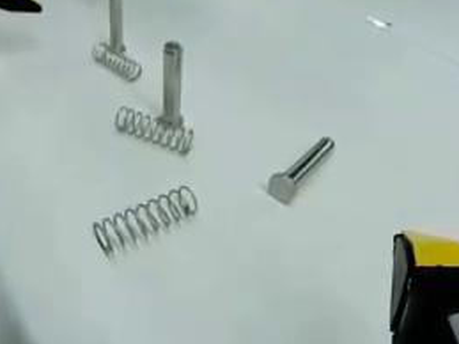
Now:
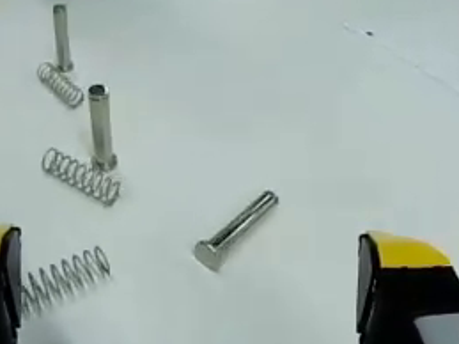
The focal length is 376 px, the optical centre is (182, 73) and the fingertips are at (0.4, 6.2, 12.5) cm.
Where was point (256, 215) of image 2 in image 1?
[320, 153]
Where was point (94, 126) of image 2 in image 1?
[165, 85]
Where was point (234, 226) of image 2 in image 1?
[304, 161]
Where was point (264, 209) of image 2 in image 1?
[325, 150]
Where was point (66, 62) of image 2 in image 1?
[119, 45]
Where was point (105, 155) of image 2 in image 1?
[173, 114]
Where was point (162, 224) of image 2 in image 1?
[233, 167]
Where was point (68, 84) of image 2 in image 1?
[125, 60]
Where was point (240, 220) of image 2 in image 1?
[307, 157]
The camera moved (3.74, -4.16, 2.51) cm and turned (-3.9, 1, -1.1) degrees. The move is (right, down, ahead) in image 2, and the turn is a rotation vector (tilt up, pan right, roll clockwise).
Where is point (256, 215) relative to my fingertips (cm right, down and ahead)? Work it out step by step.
Match in image 1: (320, 153)
Lens distortion: large, but it has little effect on this depth
Without the rotation = (320, 153) rotated by (3.9, -1, 1.1) degrees = (310, 129)
Shift in y = 129 - 215 = -86 px
Pixels from centre = 129 - 73 = 56 px
Depth = (focal length * move down - pixels from centre * move ahead) / shift = (376 * (-4.16) - 56 * 2.51) / (-86) = (-1564.16 - 140.56) / (-86) = -1704.72 / (-86) = 19.8 cm
Right of the camera: about 4.2 cm
Down from the camera: about 8.0 cm
Offset = (right, down, depth) - fingertips = (4.2, 8.0, 19.8) - (0.4, 6.2, 12.5) = (3.8, 1.8, 7.3) cm
Between the fingers? no
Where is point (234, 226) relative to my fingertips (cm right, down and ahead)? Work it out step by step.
Match in image 1: (304, 161)
Lens distortion: large, but it has little effect on this depth
Without the rotation = (304, 161) rotated by (3.9, -1, 1.1) degrees = (294, 136)
Shift in y = 136 - 226 = -90 px
Pixels from centre = 136 - 73 = 63 px
Depth = (focal length * move down - pixels from centre * move ahead) / shift = (376 * (-4.16) - 63 * 2.51) / (-90) = (-1564.16 - 158.13) / (-90) = -1722.29 / (-90) = 19.1 cm
Right of the camera: about 2.9 cm
Down from the camera: about 8.3 cm
Offset = (right, down, depth) - fingertips = (2.9, 8.3, 19.1) - (0.4, 6.2, 12.5) = (2.5, 2.1, 6.6) cm
Between the fingers? no
